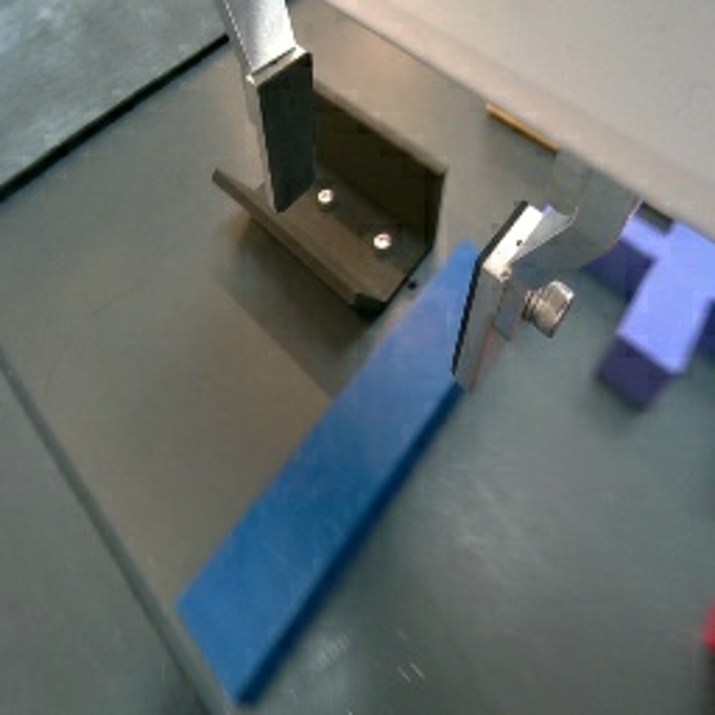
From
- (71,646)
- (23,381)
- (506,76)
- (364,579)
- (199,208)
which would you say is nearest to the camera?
(506,76)

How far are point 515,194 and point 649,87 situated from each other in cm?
27.4

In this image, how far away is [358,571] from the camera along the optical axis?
20.8 cm

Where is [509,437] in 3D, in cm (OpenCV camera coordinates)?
(8.7, 3.3, 23.6)

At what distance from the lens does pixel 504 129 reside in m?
0.345

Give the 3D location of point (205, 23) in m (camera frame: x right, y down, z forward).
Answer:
(-0.132, -0.229, 0.395)

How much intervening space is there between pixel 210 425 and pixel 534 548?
0.574 ft

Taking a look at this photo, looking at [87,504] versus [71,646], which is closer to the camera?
[71,646]

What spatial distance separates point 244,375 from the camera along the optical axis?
255mm

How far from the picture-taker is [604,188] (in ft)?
0.277

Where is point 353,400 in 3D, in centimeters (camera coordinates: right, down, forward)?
(0.2, 1.5, 20.5)

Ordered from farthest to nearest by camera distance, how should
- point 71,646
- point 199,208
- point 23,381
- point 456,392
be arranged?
point 199,208, point 23,381, point 456,392, point 71,646

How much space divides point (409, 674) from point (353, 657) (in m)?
0.025

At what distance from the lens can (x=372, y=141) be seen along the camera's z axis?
27.5 centimetres

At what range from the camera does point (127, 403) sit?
9.80 inches

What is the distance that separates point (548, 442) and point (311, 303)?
15.1cm

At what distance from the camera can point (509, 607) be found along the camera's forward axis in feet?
0.656

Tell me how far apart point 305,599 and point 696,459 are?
8.29 inches

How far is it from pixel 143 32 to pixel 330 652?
39.1 centimetres

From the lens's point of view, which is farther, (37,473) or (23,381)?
(23,381)

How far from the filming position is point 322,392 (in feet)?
0.818

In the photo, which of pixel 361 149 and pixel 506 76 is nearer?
pixel 506 76

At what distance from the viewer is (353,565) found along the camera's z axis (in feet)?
0.687
